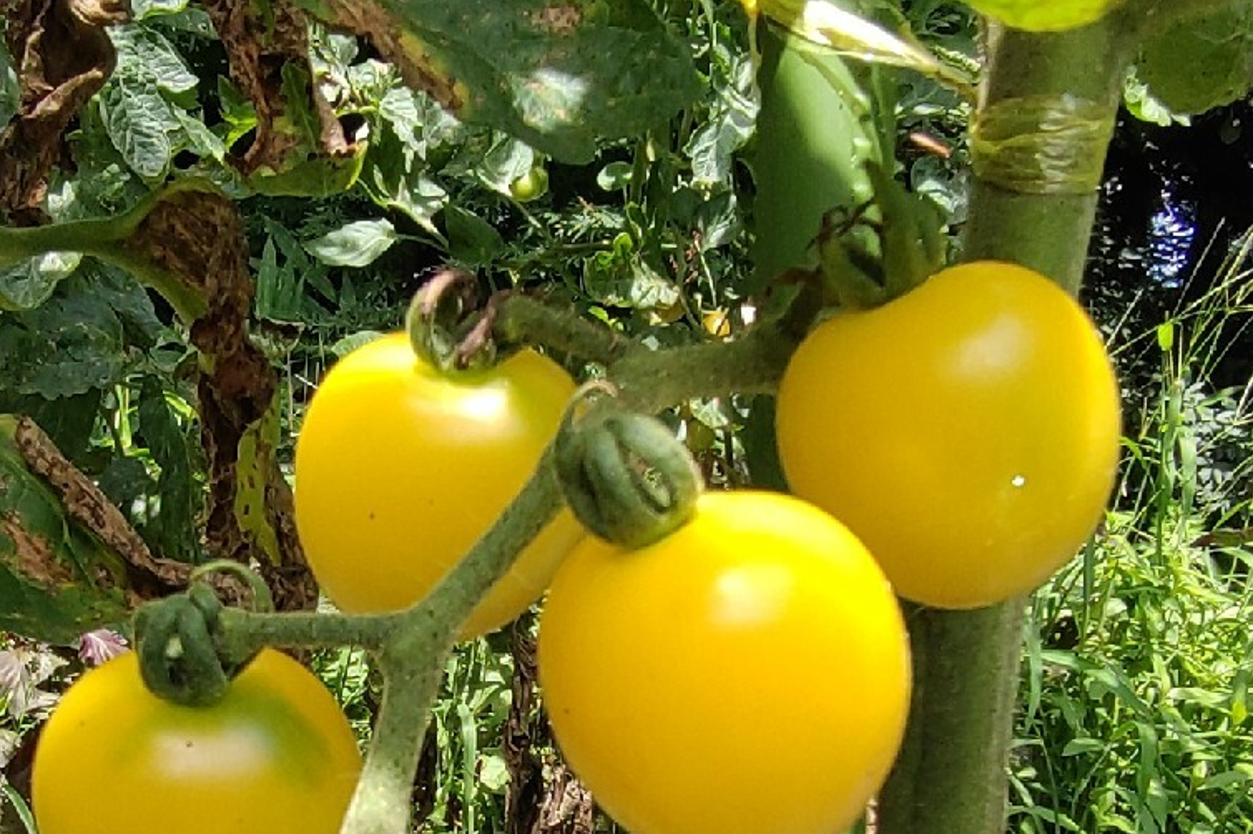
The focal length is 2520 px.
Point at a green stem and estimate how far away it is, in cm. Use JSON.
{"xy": [657, 363], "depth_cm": 20.5}
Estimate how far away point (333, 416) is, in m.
0.217
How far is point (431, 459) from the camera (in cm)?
21.1
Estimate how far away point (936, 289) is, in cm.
19.9
